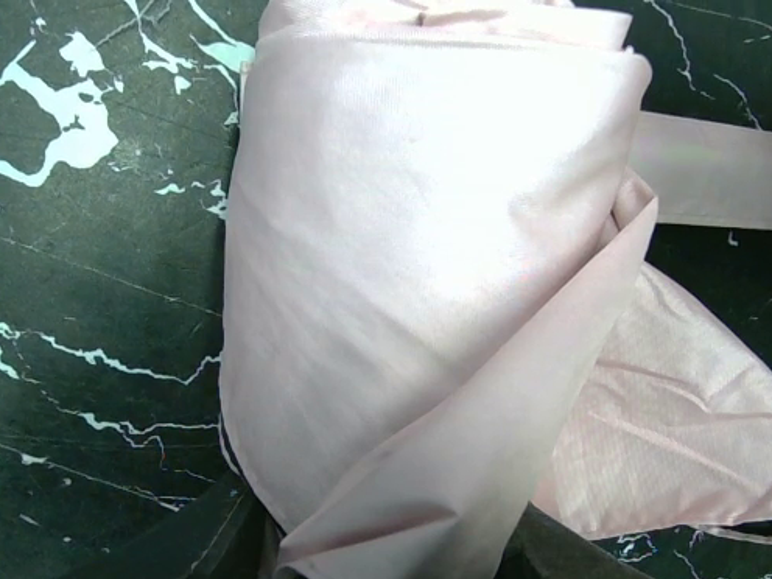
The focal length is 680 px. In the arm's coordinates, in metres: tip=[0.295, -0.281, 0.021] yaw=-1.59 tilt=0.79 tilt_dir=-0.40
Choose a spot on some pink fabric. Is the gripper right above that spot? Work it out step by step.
Pink fabric: at (475, 369)
Going straight down, the gripper lands at: (354, 449)
Error right in the image ≈ -0.001 m
Error up in the image ≈ 0.027 m
Image right, in the arm's axes = (cos(yaw), sin(yaw)) = (cos(-1.59), sin(-1.59)) = (-0.019, -1.000)
Image up, in the arm's axes = (-sin(yaw), cos(yaw)) = (1.000, -0.019)
Move = error right × image right + error up × image up = -0.001 × (-0.019, -1.000) + 0.027 × (1.000, -0.019) = (0.027, 0.000) m
Target = tip + move = (0.295, -0.281) + (0.027, 0.000) = (0.322, -0.281) m
Distance to move = √(0.027² + 0.000²) = 0.027 m
Lined up (within 0.02 m)? 0.027 ≥ 0.02, so no
